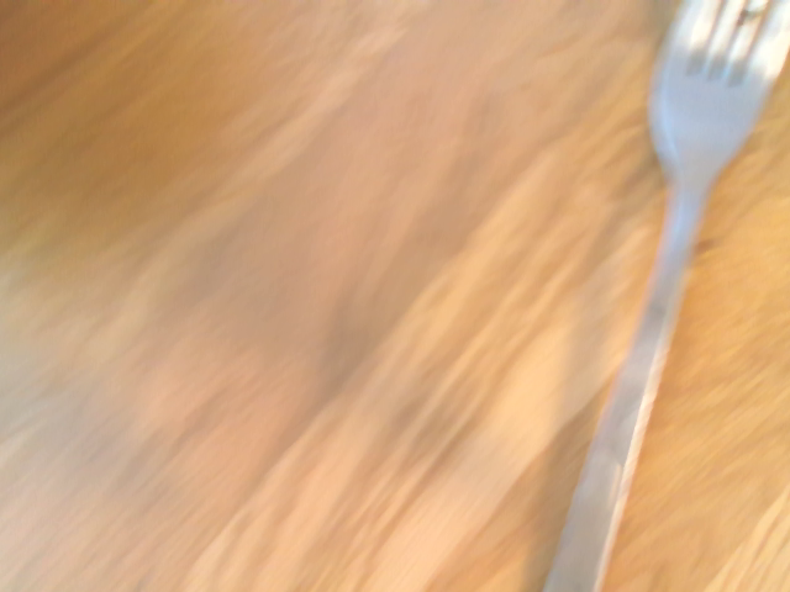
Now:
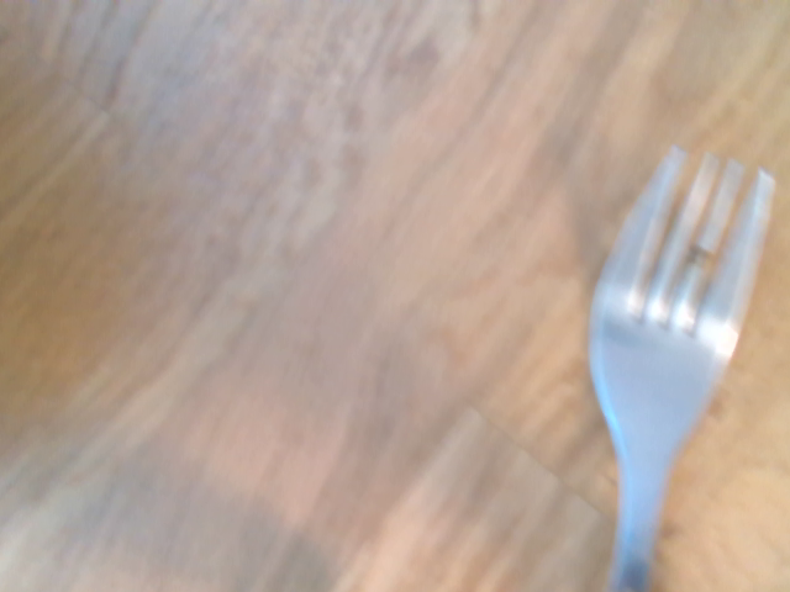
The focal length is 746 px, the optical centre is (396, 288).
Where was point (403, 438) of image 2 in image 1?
[490, 169]
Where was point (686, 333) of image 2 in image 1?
[728, 93]
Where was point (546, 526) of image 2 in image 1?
[604, 243]
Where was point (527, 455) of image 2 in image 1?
[592, 187]
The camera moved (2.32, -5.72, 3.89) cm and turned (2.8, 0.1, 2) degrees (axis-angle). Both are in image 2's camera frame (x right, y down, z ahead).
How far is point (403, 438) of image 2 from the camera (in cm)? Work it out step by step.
Same point in image 1: (490, 169)
Lens distortion: small
With the camera's turn undone = (490, 169) rotated by (-2.8, -0.1, -2) degrees = (485, 203)
Disparity in y = 203 - 438 = -235 px
Pixels from centre = 203 - 288 = -85 px
Depth = (focal length * move down - pixels from centre * move ahead) / disparity = (746 * (-5.72) - (-85) * 3.89) / (-235) = (-4267.12 - (-330.65)) / (-235) = -3936.47 / (-235) = 16.8 cm
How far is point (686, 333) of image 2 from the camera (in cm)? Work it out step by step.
Same point in image 1: (728, 93)
Lens distortion: small
With the camera's turn undone = (728, 93) rotated by (-2.8, -0.1, -2) degrees = (716, 120)
Disparity in y = 120 - 333 = -213 px
Pixels from centre = 120 - 288 = -168 px
Depth = (focal length * move down - pixels from centre * move ahead) / disparity = (746 * (-5.72) - (-168) * 3.89) / (-213) = (-4267.12 - (-653.52)) / (-213) = -3613.6 / (-213) = 17.0 cm
